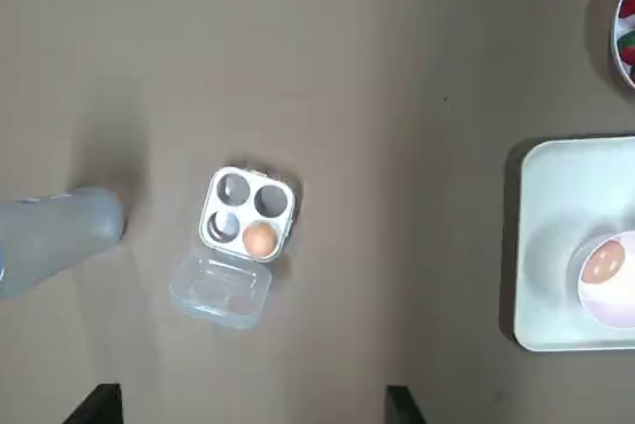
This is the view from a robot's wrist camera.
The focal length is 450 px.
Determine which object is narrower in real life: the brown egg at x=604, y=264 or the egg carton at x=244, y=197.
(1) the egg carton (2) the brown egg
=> 2
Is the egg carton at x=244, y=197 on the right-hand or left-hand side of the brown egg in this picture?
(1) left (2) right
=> 1
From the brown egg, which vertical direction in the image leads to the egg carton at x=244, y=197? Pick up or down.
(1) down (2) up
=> 2
